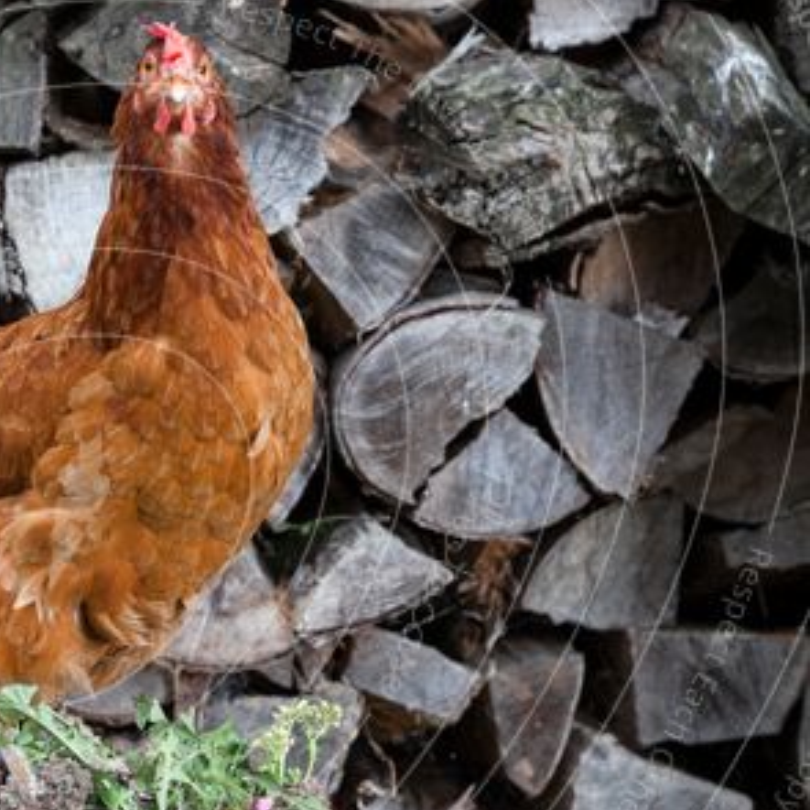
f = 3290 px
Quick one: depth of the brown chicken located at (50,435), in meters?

Approx. 1.540 meters.

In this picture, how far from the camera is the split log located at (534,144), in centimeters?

Approx. 162.2 centimeters.

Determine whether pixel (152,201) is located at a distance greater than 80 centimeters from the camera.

Yep.

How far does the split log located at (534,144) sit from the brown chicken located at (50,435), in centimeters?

Approx. 29.1 centimeters.

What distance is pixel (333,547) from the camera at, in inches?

Approx. 64.8 inches.

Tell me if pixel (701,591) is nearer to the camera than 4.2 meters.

Yep.

